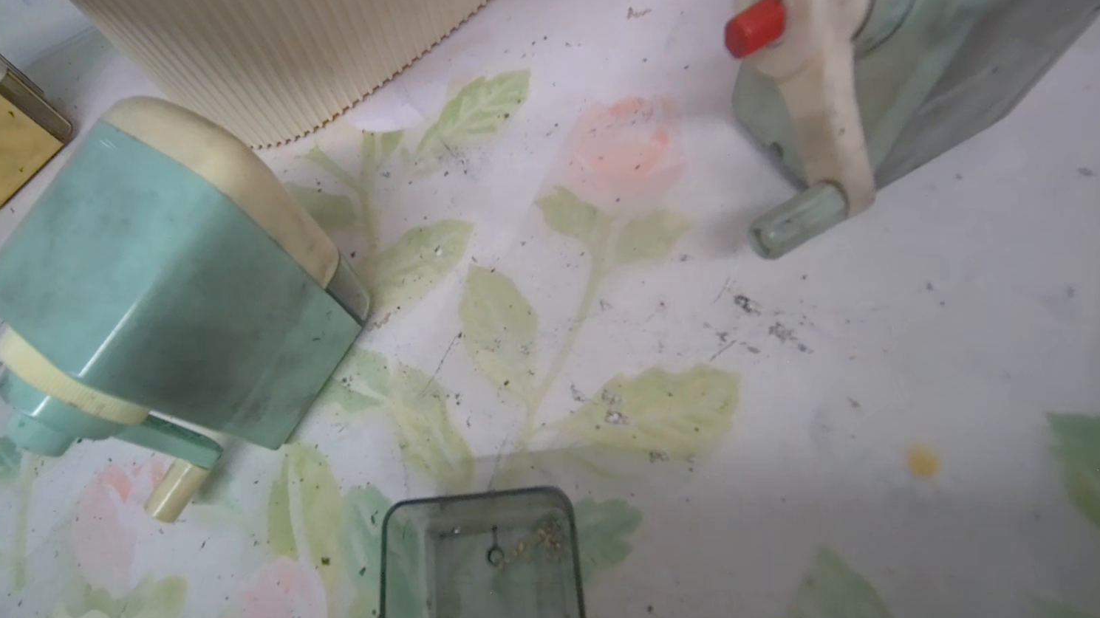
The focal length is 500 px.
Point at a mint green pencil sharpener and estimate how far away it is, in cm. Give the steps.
Position in the image: (164, 289)
Edges: (62, 451), (273, 174)
Span in the image = √((273 - 62)² + (451 - 174)²) = 348 px
True span ≈ 8.4 cm
Depth = focal length × true span / span in the image = 500 × 8.4 / 348 = 12.1 cm
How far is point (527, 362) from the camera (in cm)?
16.3
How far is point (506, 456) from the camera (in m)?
0.155
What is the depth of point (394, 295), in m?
0.183
